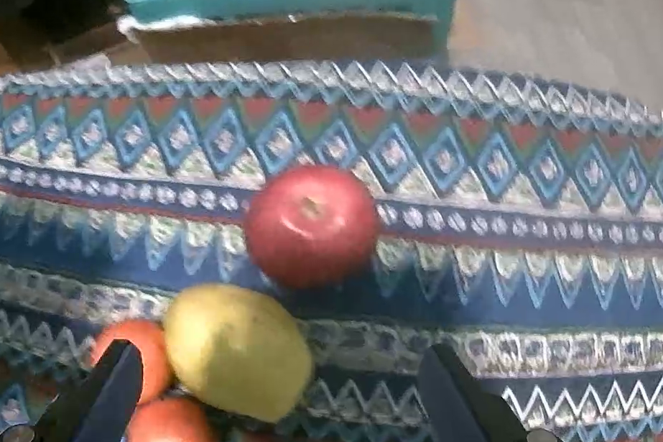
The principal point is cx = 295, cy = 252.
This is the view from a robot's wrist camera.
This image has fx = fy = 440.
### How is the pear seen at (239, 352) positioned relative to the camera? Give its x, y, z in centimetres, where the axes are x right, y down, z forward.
(-1.7, 5.2, 19.0)

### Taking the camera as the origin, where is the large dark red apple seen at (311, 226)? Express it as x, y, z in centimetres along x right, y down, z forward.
(1.5, -0.4, 21.0)

